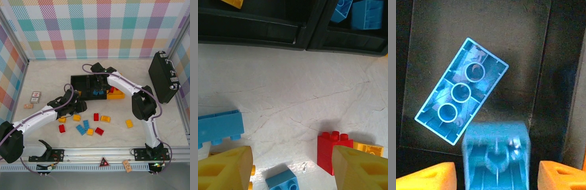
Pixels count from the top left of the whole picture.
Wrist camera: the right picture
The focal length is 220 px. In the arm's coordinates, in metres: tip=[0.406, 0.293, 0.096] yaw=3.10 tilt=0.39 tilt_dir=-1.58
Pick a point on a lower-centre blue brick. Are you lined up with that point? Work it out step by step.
Lower-centre blue brick: at (496, 152)
Going straight down, the gripper lands at: (496, 147)
Gap right in the picture: about -0.001 m
Gap up in the picture: about -0.003 m
Picture right, in the arm's axes = (cos(yaw), sin(yaw)) = (cos(3.10), sin(3.10)) = (-0.999, 0.042)
Picture up, in the arm's axes = (-sin(yaw), cos(yaw)) = (-0.042, -0.999)
Move = gap right * picture right + gap up * picture up = -0.001 * (-0.999, 0.042) + (-0.003) * (-0.042, -0.999) = (0.001, 0.003) m
Goal = tip + move = (0.406, 0.293) + (0.001, 0.003) = (0.407, 0.296) m
Length of the move = sqrt(0.001^2 + 0.003^2) = 0.003 m
Lined up (within 0.02 m)? 0.003 < 0.02, so yes
